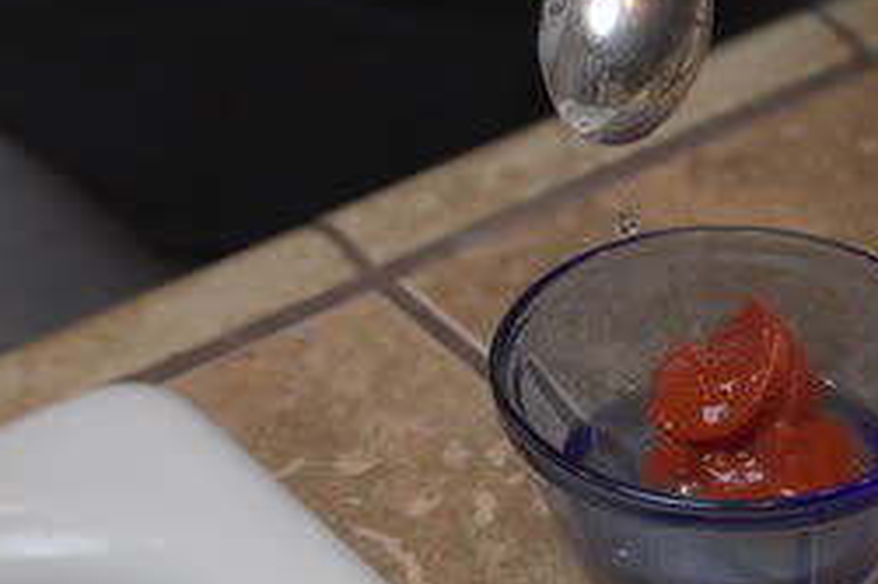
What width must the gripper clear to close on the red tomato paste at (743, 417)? Roughly 5.0 centimeters.
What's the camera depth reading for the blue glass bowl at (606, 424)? I'd say 65.9 centimeters.
